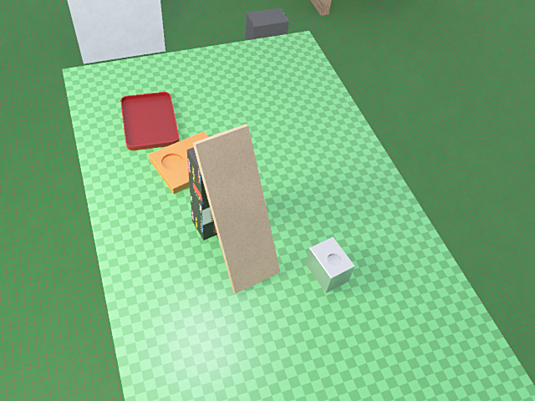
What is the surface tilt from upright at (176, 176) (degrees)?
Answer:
About 90°
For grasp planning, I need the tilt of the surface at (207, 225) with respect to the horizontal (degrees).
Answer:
About 90°
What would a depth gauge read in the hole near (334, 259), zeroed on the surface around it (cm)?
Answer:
About 0.6 cm
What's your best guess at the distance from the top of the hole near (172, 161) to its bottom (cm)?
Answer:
About 0.6 cm
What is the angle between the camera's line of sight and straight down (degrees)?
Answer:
About 37°
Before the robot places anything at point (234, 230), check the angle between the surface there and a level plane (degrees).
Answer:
About 60°
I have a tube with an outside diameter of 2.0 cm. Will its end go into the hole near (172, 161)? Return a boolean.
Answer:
True
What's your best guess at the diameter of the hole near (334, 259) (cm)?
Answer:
About 2.3 cm
